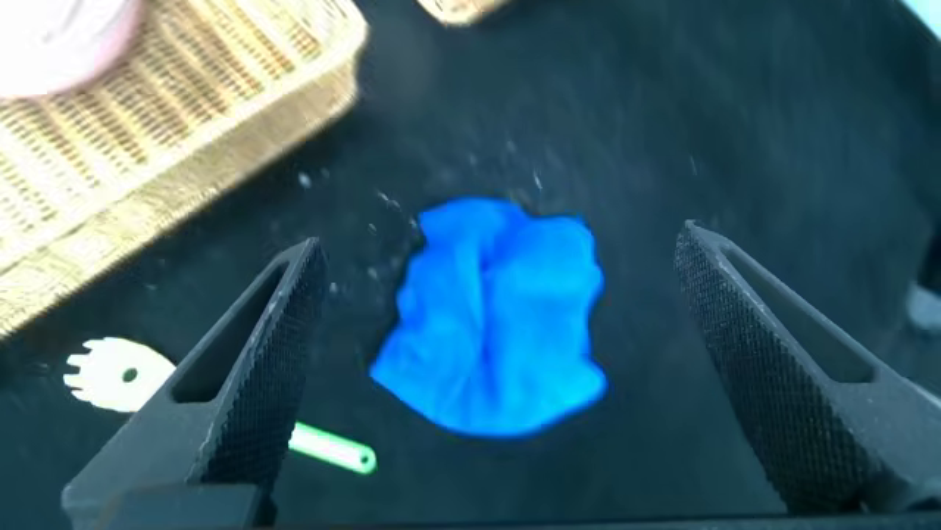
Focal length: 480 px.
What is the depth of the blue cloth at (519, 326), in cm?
31.3
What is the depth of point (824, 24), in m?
0.525
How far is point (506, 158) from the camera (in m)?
0.379
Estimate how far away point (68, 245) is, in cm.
23.9
